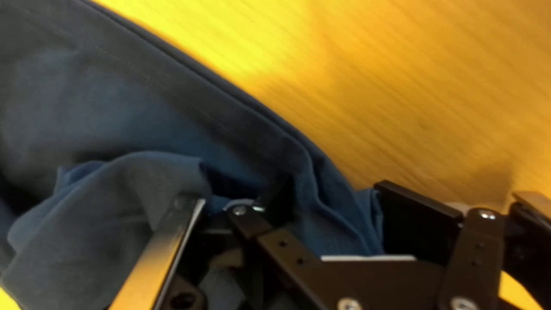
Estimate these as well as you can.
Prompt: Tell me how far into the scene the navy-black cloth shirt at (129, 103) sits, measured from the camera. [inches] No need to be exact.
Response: Approximately 6 inches.

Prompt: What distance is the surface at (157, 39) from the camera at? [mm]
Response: About 149 millimeters from the camera.

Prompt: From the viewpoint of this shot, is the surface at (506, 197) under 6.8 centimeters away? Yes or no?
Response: no

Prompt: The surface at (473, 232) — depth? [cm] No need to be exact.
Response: The surface at (473, 232) sits about 10 centimeters away.

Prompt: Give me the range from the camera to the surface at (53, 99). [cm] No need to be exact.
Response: Its depth is about 17 centimeters.

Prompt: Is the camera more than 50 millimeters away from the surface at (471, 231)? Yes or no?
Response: yes

